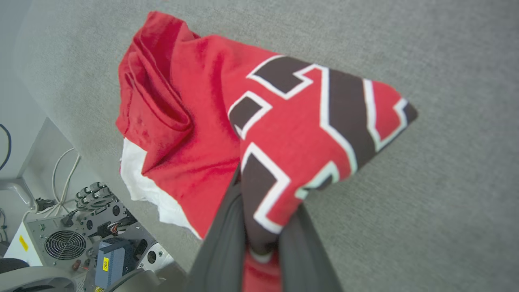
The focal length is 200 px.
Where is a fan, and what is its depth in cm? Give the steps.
Pixel: (64, 243)
Edge pixels: (65, 230), (65, 260)
Apparent size = 260 - 230 = 30 px
True size ≈ 9.7 cm
Distance from the camera = focal length · true size / apparent size = 200 · 9.7 / 30 = 64.7 cm
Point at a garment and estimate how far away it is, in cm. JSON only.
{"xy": [195, 121], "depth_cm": 13.0}
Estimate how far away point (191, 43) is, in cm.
12.9
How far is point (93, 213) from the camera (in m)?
0.495
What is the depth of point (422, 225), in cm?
12.8
